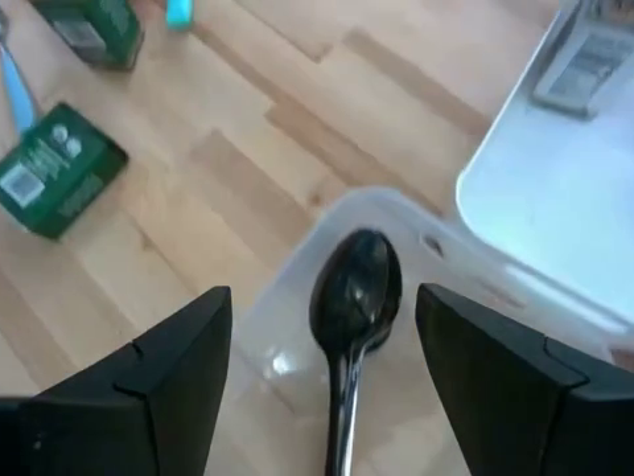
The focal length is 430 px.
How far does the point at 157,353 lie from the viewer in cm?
6.9

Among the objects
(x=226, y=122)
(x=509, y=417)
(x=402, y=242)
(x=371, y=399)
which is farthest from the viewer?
(x=226, y=122)

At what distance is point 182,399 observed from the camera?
0.071 m

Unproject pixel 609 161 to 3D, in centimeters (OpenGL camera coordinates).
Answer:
(18.5, 4.8, -28.1)

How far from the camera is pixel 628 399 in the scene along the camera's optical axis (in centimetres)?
5.7

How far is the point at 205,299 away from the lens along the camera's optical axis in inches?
3.77

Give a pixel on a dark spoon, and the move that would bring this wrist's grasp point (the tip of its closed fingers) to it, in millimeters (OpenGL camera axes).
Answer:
(354, 317), offset (14, -21, -105)

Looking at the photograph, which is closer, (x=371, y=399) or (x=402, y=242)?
(x=371, y=399)

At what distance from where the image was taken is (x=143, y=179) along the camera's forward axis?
301 millimetres

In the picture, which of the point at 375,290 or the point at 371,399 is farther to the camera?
the point at 371,399

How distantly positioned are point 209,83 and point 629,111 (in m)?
0.288

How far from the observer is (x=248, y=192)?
29.4 cm

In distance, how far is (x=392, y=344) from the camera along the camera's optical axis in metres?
0.262

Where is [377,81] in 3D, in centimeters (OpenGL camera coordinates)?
(4.3, 11.2, -31.1)

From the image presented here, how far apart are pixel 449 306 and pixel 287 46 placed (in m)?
0.281

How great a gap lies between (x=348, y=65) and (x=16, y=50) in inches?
10.75

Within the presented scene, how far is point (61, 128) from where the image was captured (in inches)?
11.12

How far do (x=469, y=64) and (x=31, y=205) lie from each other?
0.313 meters
